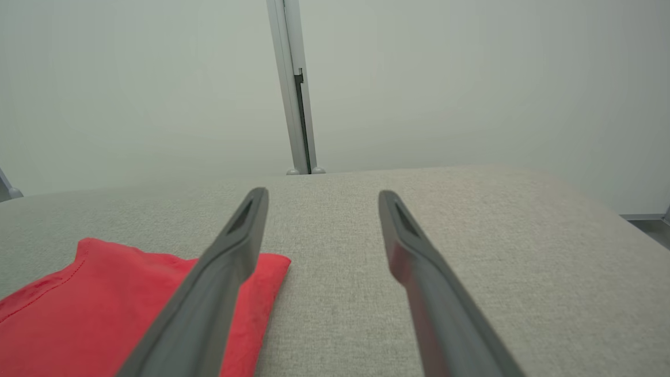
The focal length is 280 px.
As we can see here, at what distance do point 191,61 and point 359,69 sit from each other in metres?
0.400

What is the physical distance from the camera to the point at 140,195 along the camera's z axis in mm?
447

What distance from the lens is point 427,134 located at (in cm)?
70.4

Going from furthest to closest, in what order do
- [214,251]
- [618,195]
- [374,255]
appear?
1. [618,195]
2. [374,255]
3. [214,251]

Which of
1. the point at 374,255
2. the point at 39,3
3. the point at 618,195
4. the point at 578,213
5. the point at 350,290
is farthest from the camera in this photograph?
the point at 618,195

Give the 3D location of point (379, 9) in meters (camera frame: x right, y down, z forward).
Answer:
(0.093, -0.376, 0.579)

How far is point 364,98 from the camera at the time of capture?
2.199ft

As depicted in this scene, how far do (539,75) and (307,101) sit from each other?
52.5cm

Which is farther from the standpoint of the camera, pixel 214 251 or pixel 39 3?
pixel 39 3

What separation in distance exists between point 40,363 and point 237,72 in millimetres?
626

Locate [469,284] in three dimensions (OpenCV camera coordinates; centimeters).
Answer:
(11.4, 8.2, 24.2)

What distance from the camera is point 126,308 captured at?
0.645 feet

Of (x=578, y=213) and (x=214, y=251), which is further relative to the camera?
(x=578, y=213)

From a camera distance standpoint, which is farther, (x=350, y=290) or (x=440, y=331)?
(x=350, y=290)

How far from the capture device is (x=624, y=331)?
0.653 ft

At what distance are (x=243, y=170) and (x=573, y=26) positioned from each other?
2.729ft

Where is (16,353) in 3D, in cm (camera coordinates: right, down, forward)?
(-21.8, 11.4, 17.4)

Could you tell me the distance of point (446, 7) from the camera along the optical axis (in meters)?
0.569

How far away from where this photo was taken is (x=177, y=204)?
0.402 metres

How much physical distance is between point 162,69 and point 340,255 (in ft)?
2.221

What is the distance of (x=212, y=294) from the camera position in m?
0.065

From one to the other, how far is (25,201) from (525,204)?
83.2cm

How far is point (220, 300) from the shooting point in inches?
2.59
